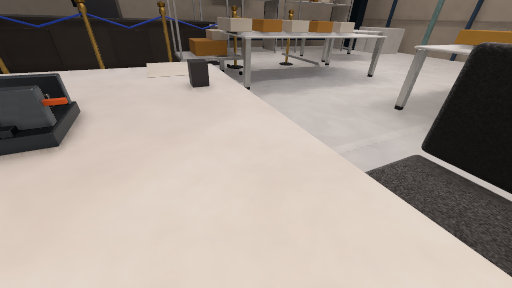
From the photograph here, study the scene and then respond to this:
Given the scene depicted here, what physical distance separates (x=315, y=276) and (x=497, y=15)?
9.60 meters

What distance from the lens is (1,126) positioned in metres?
0.41

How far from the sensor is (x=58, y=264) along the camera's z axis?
0.785 feet

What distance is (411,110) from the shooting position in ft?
9.10

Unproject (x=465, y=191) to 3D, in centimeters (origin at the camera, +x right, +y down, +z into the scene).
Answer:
(76.2, 17.3, 74.6)

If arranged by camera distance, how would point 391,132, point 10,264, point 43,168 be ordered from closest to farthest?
point 10,264, point 43,168, point 391,132

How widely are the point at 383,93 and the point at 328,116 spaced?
160.4 cm

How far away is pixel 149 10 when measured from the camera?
6.40 metres

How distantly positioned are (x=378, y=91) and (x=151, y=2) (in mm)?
6950

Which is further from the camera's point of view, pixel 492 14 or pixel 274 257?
pixel 492 14

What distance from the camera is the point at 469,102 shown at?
29.42 inches

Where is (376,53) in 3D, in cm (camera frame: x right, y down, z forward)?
(244.1, -183.4, 415.7)

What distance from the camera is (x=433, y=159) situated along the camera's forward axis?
177.8 cm

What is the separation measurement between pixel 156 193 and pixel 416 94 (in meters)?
4.29

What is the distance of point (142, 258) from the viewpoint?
0.25m

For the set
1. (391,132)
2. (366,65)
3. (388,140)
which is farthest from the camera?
(366,65)

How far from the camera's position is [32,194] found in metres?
0.33

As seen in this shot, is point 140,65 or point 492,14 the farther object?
point 492,14

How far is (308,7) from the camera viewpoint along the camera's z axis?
8.51m

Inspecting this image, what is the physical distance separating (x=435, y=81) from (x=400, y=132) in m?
3.22

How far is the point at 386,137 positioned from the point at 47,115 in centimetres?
242.0

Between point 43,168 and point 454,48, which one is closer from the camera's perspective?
point 43,168

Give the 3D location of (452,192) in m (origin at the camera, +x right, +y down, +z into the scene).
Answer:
(0.708, 0.175, 0.740)
